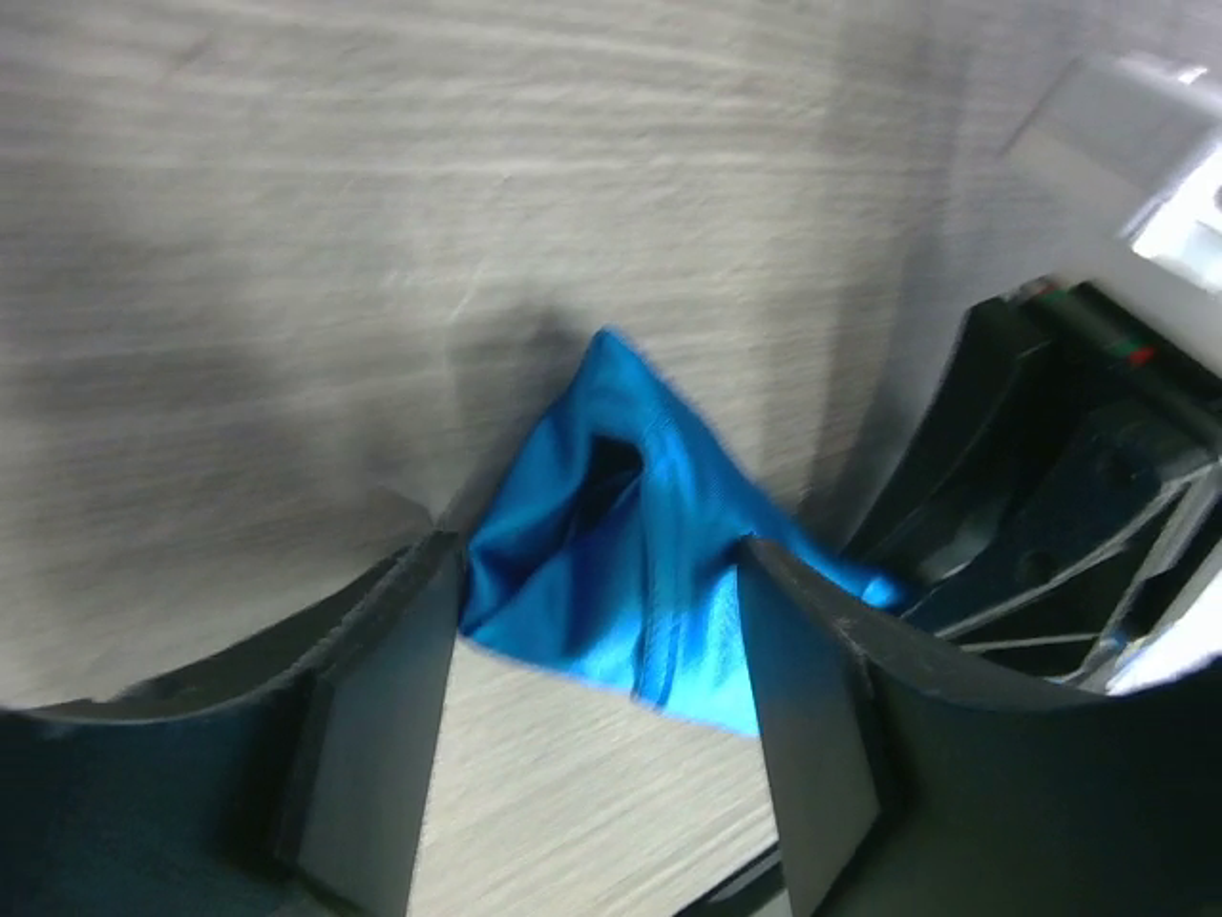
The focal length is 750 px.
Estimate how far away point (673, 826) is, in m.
0.256
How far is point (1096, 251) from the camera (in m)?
0.298
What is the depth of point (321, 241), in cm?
11.8
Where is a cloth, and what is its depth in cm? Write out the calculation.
Pixel: (604, 583)
Edge pixels: (559, 672), (740, 473)
Apparent size = sqrt((740 - 559)**2 + (672 - 473)**2) = 269 px
Actual size ~ 5.5 cm
Depth = focal length * actual size / apparent size = 750 * 5.5 / 269 = 15.3 cm
